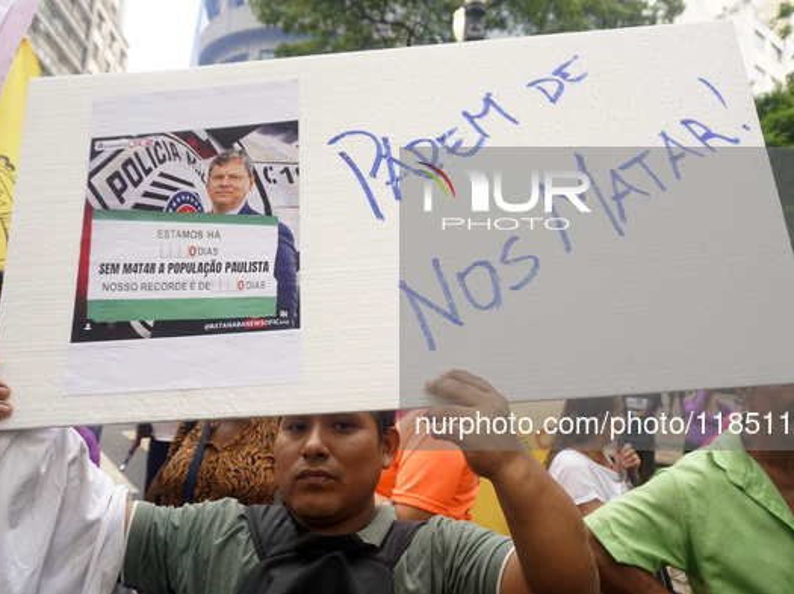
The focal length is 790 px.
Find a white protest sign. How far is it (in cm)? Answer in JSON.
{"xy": [439, 289], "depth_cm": 95.2}
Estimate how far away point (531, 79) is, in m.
1.024
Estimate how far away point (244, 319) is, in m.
0.956
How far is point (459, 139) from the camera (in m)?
1.008
